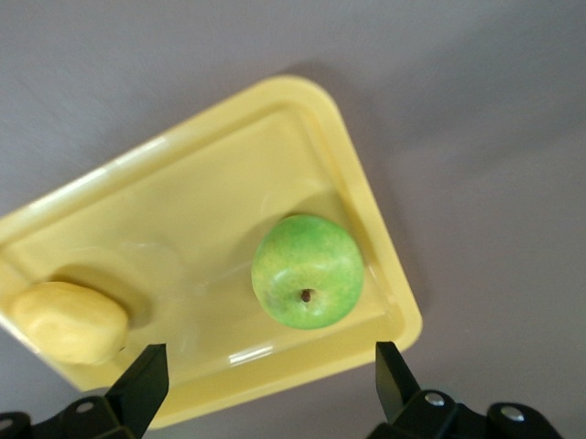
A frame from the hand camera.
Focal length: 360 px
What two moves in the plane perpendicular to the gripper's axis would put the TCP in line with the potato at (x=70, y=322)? 17.2 cm left; 3.8 cm down
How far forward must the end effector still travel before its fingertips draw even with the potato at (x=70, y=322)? about 12.2 cm
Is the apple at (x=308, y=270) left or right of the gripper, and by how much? 2.0 cm right
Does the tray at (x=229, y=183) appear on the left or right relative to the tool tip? left
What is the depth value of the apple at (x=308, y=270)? about 23.1 cm
